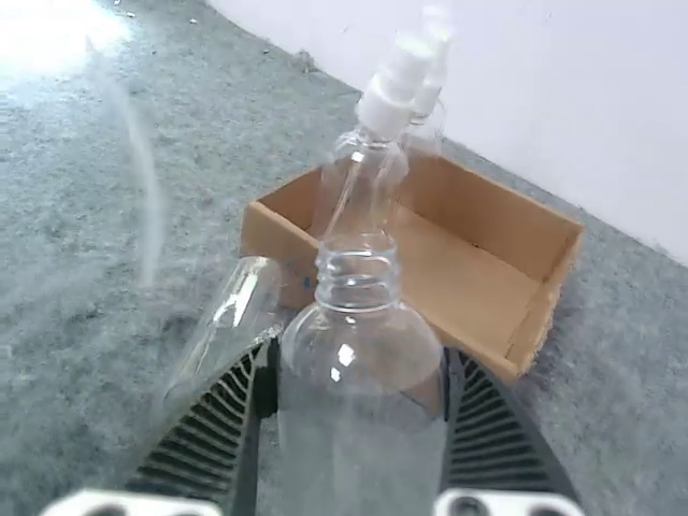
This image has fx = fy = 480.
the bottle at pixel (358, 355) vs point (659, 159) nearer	The bottle at pixel (358, 355)
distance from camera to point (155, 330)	25.2 cm
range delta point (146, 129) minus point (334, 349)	27.4 cm
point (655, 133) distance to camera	42.4 cm
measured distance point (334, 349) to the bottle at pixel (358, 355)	0.6 cm
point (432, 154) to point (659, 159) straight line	22.4 cm
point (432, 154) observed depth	35.8 cm
